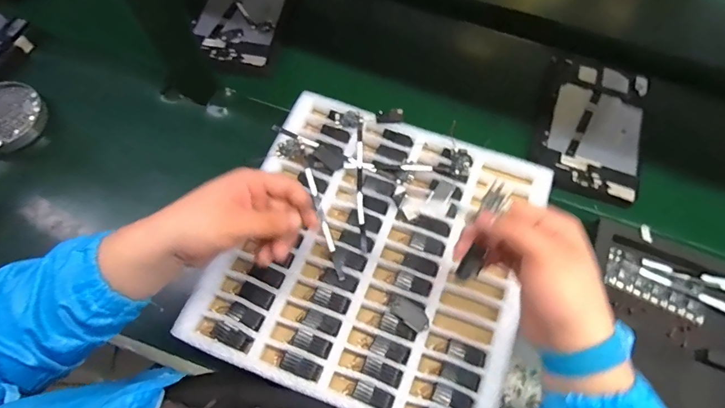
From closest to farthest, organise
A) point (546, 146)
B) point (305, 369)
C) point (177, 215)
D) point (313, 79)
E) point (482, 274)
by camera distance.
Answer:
point (177, 215) → point (305, 369) → point (482, 274) → point (546, 146) → point (313, 79)

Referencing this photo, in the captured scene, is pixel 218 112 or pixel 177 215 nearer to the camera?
pixel 177 215

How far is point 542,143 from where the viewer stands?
0.633 metres

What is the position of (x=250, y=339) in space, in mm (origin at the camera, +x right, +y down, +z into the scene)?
(-120, 145, 452)

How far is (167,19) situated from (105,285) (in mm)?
614

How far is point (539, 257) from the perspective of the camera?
30.2 cm

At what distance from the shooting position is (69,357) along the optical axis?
0.379 metres

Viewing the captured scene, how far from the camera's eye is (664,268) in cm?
55.7

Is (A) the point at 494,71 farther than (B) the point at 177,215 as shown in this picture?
Yes

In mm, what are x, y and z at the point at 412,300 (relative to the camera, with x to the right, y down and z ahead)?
(56, 107, 466)

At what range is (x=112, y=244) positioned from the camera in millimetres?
367

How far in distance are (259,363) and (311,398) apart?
65 mm

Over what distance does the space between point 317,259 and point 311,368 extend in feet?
0.387

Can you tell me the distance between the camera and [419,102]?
71.2 centimetres

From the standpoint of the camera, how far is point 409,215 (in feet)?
1.638

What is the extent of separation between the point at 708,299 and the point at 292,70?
0.673 m

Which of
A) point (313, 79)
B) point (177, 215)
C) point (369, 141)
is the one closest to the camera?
point (177, 215)

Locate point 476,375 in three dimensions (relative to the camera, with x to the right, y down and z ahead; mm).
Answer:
(121, 181, 443)

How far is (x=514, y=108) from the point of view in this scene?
68.7 cm

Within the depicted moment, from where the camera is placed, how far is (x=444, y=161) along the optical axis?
0.536 m

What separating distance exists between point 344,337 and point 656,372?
390 millimetres

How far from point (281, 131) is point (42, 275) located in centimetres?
29.4

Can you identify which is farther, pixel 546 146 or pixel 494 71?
pixel 494 71
